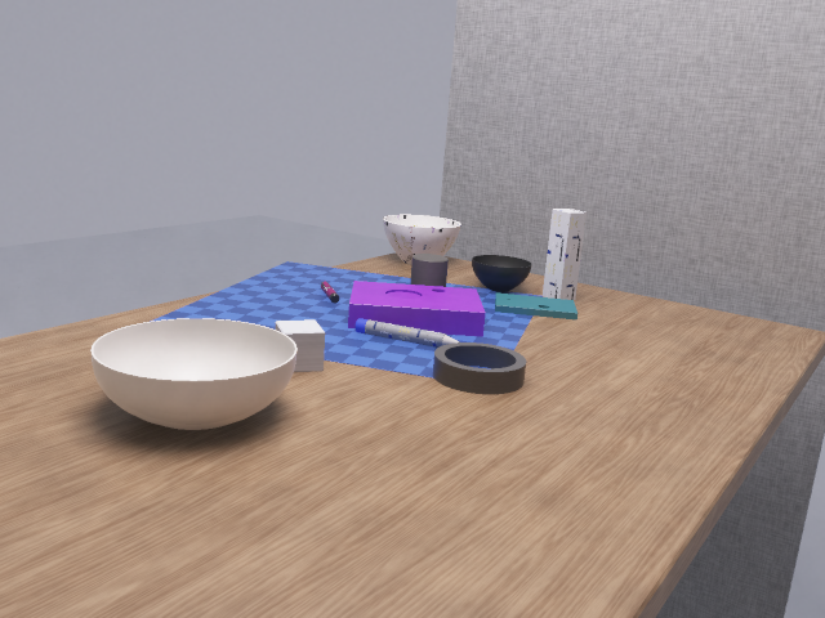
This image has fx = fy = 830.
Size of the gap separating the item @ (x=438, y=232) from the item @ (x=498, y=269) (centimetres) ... 9 centimeters
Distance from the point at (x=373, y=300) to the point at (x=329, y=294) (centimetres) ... 12 centimeters
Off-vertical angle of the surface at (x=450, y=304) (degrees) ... 89°
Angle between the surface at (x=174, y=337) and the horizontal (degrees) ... 77°
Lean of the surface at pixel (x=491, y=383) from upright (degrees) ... 0°
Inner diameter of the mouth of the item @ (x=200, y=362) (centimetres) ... 17 centimeters
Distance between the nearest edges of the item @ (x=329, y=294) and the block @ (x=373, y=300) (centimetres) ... 2 centimeters
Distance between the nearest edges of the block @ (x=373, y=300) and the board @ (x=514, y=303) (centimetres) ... 3 centimeters
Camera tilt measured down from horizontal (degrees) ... 15°
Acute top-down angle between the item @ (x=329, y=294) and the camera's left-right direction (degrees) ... 73°
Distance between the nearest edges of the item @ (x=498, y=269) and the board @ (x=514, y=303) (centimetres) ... 3 centimeters
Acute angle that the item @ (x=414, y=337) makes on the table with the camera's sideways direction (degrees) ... 21°
